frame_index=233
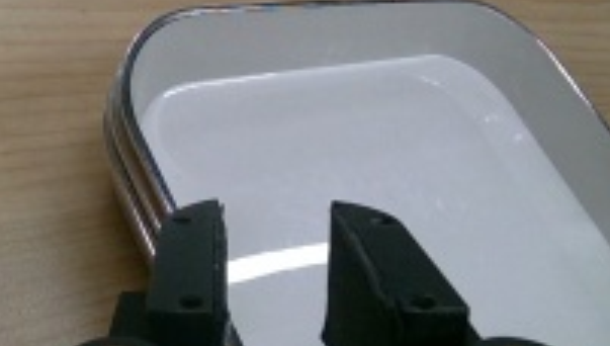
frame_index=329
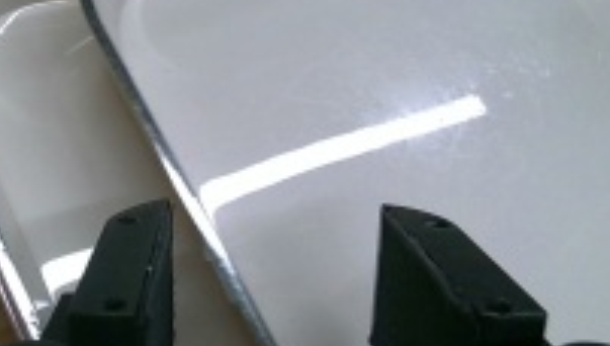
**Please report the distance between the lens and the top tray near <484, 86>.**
~15.5 cm.

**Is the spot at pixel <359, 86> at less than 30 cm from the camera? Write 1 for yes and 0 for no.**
1

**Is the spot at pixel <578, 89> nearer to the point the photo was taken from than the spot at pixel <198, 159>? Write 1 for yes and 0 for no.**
0

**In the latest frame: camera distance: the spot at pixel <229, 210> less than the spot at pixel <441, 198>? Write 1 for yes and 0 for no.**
1

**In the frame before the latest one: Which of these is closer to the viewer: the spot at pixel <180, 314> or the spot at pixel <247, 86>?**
The spot at pixel <180, 314>.

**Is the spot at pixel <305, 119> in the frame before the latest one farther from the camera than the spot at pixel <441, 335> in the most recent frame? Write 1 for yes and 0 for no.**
1

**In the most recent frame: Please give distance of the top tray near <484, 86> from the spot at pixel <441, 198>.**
~3.5 cm.

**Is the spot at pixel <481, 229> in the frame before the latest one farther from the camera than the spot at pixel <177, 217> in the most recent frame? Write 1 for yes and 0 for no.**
1

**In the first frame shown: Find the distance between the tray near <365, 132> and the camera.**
~19.1 cm.

